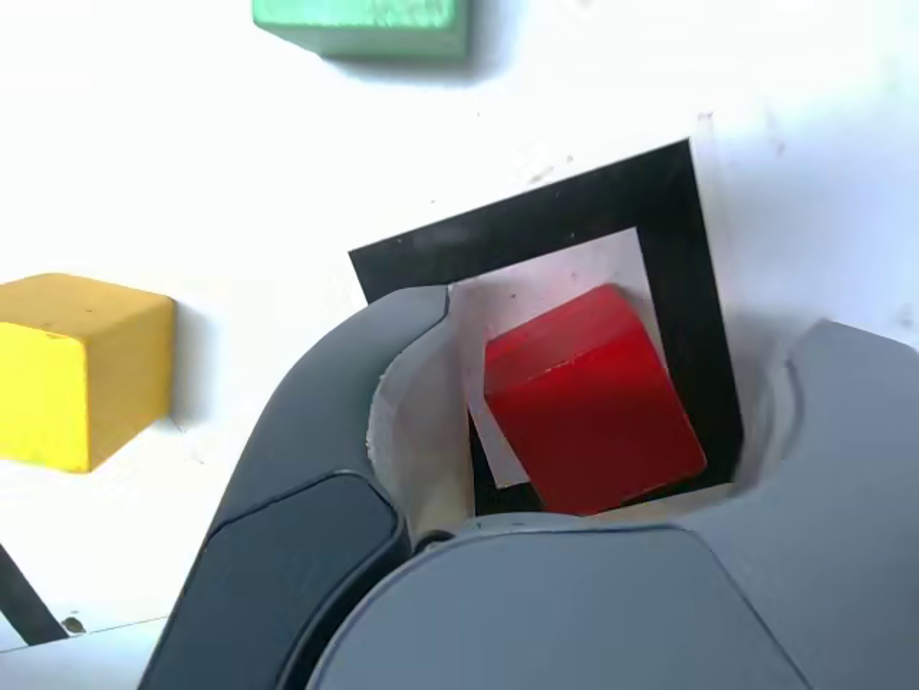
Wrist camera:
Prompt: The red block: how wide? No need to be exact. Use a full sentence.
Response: Measured across, the red block comes to 4 cm.

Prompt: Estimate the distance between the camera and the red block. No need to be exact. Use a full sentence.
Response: The photo places the red block at a depth of 13 cm.

